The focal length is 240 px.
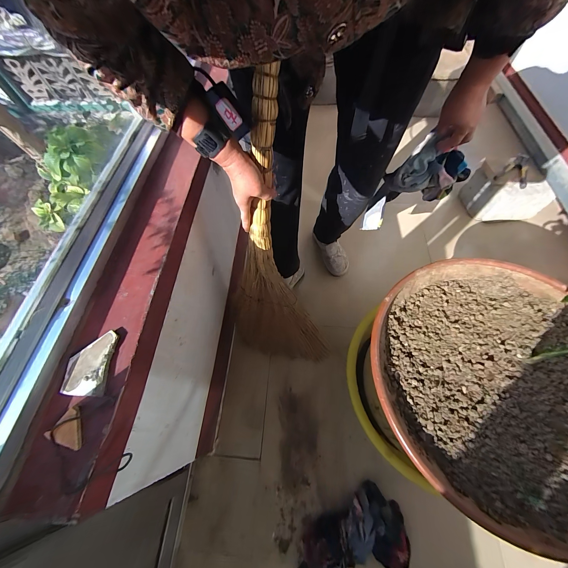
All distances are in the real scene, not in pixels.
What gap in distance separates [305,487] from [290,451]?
89 mm

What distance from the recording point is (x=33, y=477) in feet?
0.937

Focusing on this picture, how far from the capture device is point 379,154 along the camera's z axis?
49.8 cm

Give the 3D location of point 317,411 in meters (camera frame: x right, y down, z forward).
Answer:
(0.100, 0.380, 0.729)

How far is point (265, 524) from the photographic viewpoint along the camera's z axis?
0.631 m

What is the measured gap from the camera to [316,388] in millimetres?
755

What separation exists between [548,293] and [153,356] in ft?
2.563

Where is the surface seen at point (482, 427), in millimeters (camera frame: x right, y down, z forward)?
(335, 241, 411)

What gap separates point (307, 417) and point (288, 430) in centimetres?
6.8

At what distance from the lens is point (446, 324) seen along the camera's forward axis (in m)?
0.499

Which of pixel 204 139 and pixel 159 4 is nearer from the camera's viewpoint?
pixel 159 4

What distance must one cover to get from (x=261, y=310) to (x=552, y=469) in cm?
61.4

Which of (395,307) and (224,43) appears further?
(395,307)

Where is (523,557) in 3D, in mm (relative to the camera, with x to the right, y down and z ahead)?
(570, 651, 582)

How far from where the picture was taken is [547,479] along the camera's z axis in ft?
1.234

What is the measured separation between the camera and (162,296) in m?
0.407

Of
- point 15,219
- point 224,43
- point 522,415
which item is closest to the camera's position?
point 224,43

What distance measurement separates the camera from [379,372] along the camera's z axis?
43.4cm

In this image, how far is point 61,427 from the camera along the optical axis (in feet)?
0.972

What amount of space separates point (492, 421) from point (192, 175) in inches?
28.29

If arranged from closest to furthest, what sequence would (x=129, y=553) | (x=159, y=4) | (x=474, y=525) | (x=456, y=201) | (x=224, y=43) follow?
(x=159, y=4) → (x=224, y=43) → (x=129, y=553) → (x=474, y=525) → (x=456, y=201)

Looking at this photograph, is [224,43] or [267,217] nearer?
[224,43]

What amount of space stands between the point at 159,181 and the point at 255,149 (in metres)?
0.232
